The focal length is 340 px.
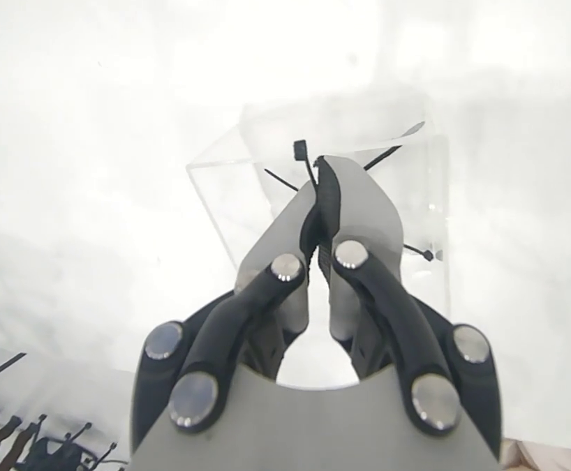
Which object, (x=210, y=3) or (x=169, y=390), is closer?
(x=169, y=390)

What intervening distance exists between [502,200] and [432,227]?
34mm

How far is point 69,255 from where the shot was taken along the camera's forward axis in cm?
26.4

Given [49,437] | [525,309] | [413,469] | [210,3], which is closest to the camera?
[413,469]

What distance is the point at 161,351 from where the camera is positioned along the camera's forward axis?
0.073 m

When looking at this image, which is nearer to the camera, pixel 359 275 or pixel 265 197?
pixel 359 275

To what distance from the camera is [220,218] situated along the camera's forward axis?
19.1 centimetres

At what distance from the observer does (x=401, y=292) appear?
0.068 meters

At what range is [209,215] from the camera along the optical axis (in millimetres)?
191

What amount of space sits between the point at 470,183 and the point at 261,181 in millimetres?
100

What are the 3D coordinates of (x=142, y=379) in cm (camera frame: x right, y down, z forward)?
(-2.9, 2.9, 7.4)

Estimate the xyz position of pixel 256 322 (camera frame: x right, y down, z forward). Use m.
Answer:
(-0.005, 0.018, 0.073)

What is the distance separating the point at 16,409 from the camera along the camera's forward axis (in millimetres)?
3867

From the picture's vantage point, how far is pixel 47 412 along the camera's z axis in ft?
12.228

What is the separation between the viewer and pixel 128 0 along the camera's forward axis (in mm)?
119

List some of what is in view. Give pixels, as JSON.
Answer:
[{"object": "clear box", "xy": [431, 195]}]

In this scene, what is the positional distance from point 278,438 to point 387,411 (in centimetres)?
2.3

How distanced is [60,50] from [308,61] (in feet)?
0.383
